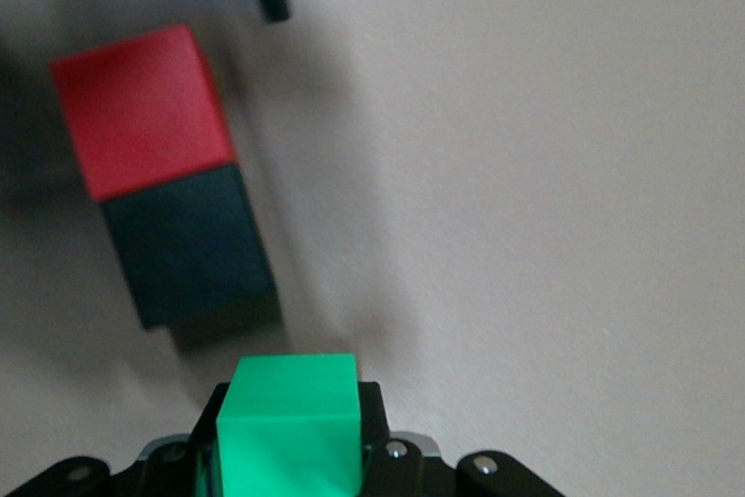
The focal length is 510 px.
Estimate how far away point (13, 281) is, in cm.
15.0
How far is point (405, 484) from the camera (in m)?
0.10
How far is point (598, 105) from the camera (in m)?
0.17
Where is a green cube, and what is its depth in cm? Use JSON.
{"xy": [288, 419], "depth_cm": 11.6}
